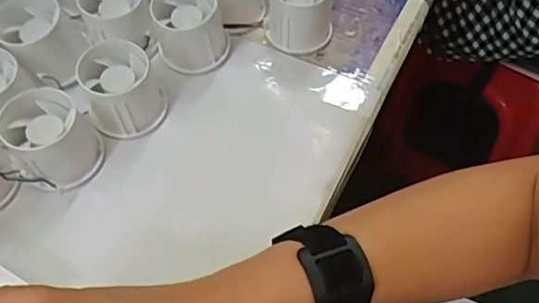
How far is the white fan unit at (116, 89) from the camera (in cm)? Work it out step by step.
Edge pixels: (102, 41), (140, 136)
Physical size ≈ 7.6 cm
Apparent size = √((140 - 102)² + (136 - 41)²) = 102 px
Focal length ≈ 530 px
Depth = focal length · physical size / apparent size = 530 · 7.6 / 102 = 39.5 cm
